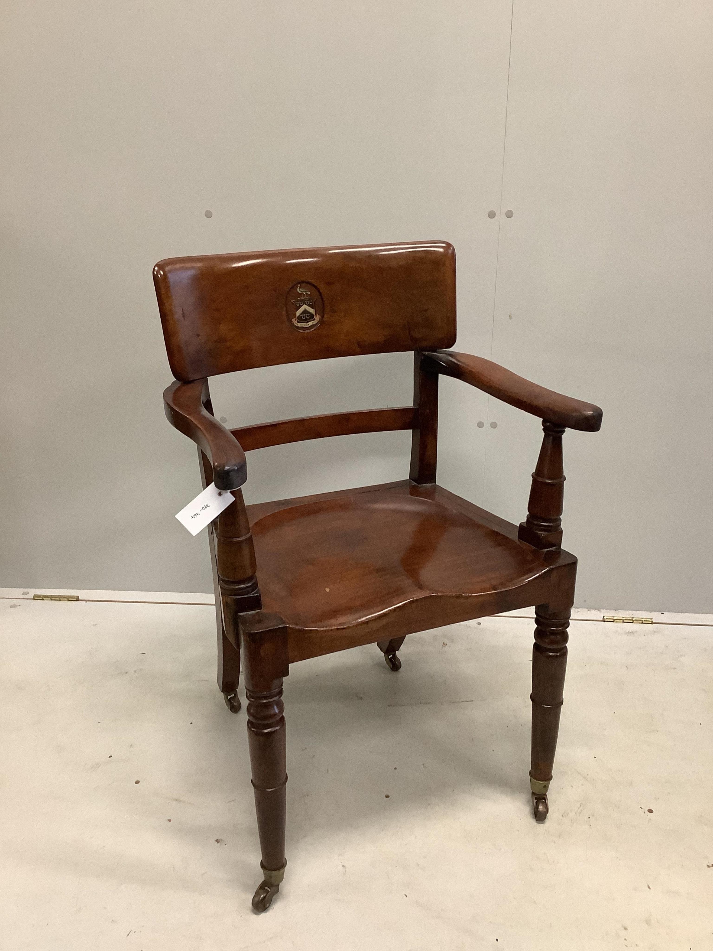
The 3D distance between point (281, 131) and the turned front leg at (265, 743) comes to 4 feet.
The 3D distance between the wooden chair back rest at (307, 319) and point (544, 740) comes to 3 feet.
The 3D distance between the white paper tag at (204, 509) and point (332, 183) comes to 3 feet.
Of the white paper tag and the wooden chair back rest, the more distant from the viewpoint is the wooden chair back rest.
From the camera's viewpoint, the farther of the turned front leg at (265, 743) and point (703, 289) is point (703, 289).
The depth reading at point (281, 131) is 7 feet.
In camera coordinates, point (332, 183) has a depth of 7 feet.
